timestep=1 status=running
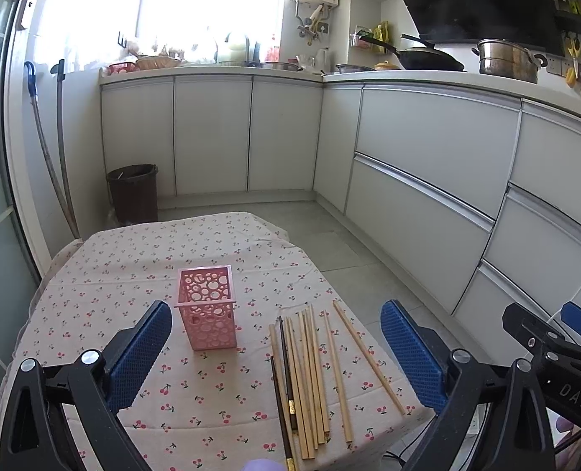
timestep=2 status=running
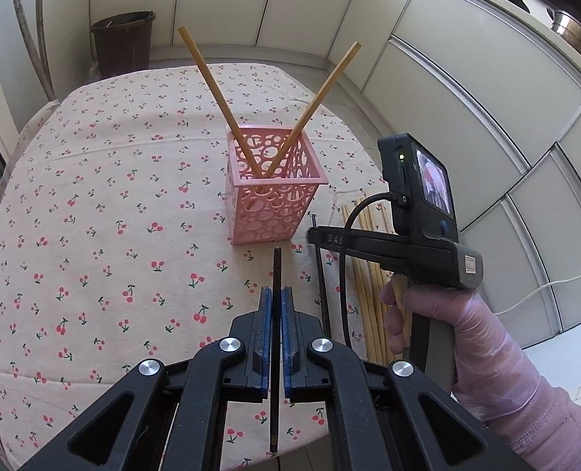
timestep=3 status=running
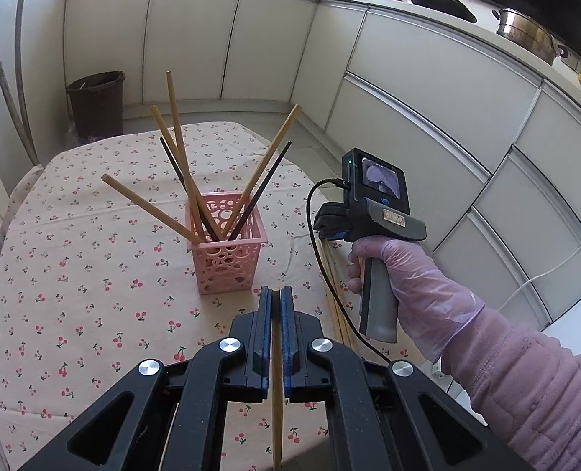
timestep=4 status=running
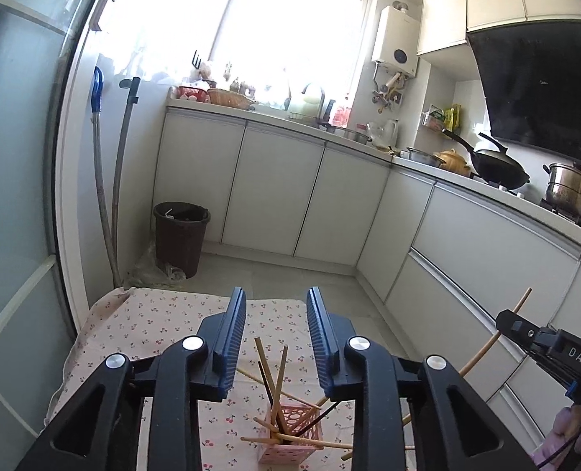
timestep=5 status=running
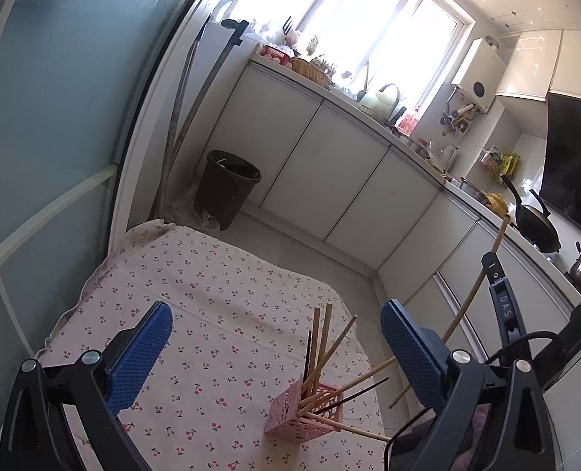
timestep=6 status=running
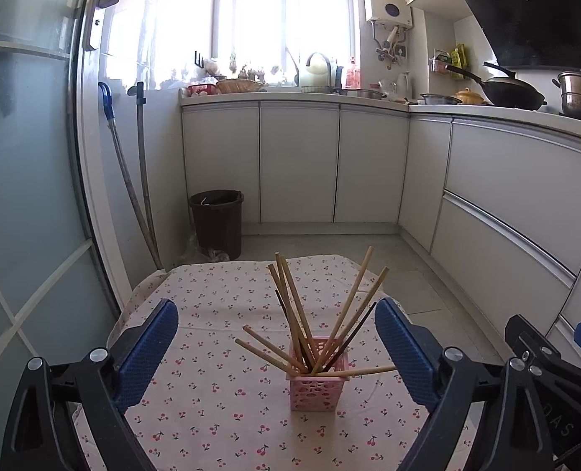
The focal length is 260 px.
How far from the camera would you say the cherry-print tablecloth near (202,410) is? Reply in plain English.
0.30 m, roughly.

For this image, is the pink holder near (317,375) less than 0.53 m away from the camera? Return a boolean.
True

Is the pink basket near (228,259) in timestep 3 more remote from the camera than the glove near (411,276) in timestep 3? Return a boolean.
True

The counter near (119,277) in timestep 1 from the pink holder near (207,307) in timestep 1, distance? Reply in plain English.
Approximately 0.29 m.

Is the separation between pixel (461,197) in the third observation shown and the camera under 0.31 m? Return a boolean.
False

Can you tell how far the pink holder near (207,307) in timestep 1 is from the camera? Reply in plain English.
Around 0.30 m.

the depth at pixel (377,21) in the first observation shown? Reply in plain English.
1.30 m from the camera.

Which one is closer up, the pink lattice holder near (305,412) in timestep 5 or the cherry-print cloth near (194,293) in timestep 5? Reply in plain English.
The pink lattice holder is closer.

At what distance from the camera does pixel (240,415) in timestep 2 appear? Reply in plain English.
Around 0.18 m.

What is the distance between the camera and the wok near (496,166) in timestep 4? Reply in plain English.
Its depth is about 0.82 m.

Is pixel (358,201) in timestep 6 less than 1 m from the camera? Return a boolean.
False

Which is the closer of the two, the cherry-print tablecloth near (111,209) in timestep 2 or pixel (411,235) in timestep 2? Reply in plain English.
Pixel (411,235) in timestep 2 sits closer.

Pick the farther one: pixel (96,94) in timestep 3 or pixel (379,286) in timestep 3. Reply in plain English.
pixel (96,94) in timestep 3

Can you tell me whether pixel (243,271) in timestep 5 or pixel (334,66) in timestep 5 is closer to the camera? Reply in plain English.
Going with pixel (243,271) in timestep 5.

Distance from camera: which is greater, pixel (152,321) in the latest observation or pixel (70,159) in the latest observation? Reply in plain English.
Pixel (70,159) in the latest observation.

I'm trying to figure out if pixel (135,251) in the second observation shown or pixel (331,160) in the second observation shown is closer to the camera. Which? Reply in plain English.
Pixel (135,251) in the second observation shown, it seems.

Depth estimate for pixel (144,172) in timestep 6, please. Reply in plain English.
The camera is 0.66 m from pixel (144,172) in timestep 6.

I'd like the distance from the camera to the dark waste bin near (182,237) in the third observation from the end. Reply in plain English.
The depth is 0.99 m.

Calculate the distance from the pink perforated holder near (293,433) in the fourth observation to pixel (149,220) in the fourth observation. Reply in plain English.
Best guess: 1.18 m.

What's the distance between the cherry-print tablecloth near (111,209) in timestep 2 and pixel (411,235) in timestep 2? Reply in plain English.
Around 0.30 m, point to point.

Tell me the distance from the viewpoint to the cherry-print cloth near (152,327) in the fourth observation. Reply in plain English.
Close to 0.48 m.

